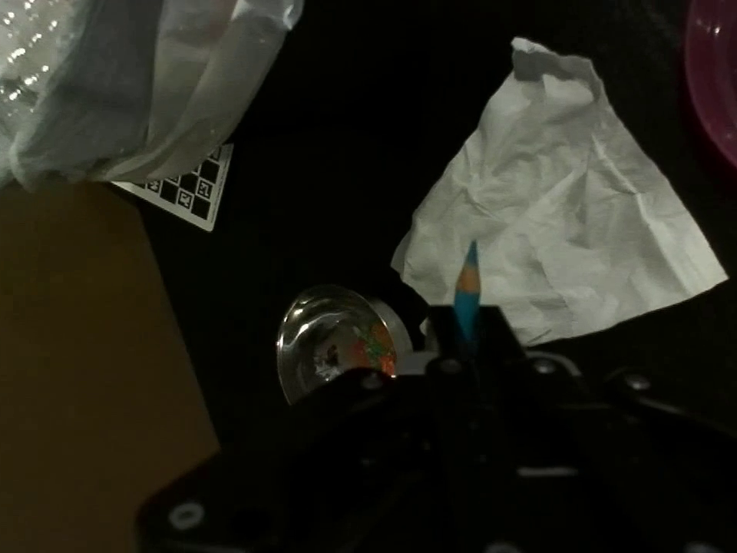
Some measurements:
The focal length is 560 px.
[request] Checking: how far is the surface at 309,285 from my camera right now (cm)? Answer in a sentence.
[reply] In this image, the depth of the surface at 309,285 is roughly 50.4 centimetres.
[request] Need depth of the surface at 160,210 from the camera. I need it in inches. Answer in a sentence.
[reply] The distance between the lens and the surface at 160,210 is 24.4 inches.
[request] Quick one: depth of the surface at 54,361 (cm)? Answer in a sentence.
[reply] The estimated depth of the surface at 54,361 from the camera is 51.4 centimetres.
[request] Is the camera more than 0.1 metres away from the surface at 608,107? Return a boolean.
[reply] true
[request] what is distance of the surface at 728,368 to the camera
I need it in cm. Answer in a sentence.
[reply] The camera sees the surface at 728,368 at a depth of 31.9 centimetres.
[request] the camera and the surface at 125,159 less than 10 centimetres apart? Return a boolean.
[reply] false
